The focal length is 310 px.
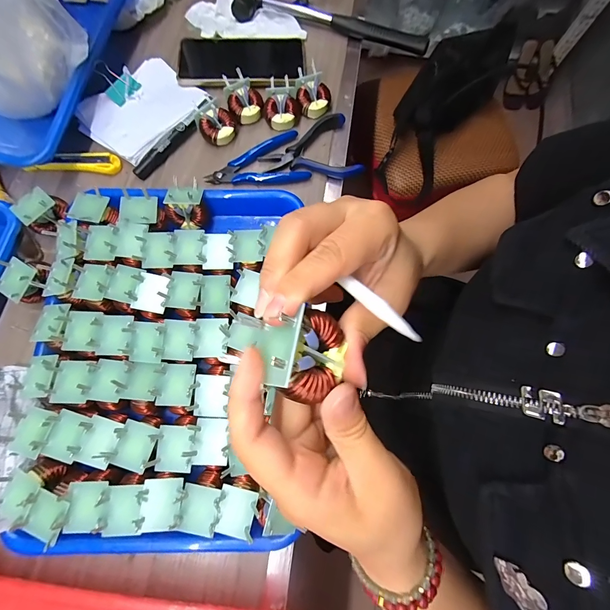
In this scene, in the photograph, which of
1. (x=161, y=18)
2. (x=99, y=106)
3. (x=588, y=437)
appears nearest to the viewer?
(x=588, y=437)

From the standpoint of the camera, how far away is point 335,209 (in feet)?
0.502

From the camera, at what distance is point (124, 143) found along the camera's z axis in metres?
0.368

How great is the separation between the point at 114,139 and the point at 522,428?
47.4 centimetres

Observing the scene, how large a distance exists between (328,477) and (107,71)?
1.635 ft

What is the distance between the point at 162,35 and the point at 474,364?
0.575m

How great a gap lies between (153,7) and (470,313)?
1.772 feet

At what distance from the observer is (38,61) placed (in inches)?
12.32

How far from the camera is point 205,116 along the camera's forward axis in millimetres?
366

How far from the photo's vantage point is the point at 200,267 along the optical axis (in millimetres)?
305

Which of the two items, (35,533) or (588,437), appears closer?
(588,437)

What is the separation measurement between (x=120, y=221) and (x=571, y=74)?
1.693 m

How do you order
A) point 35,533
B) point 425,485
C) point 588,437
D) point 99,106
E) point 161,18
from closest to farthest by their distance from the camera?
1. point 588,437
2. point 35,533
3. point 425,485
4. point 99,106
5. point 161,18

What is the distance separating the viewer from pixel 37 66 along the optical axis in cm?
31.3

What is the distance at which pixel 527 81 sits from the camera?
1.199m

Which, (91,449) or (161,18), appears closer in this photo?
(91,449)

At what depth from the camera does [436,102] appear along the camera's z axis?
0.569 metres

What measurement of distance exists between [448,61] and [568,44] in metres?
1.052

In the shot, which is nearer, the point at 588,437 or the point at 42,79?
the point at 588,437

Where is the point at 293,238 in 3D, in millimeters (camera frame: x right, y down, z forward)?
(-5, -29, 138)

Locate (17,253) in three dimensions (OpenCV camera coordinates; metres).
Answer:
(-0.300, -0.055, 0.327)

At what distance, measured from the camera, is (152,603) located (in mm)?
243

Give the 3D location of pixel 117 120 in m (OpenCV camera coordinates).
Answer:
(-0.228, -0.224, 0.378)
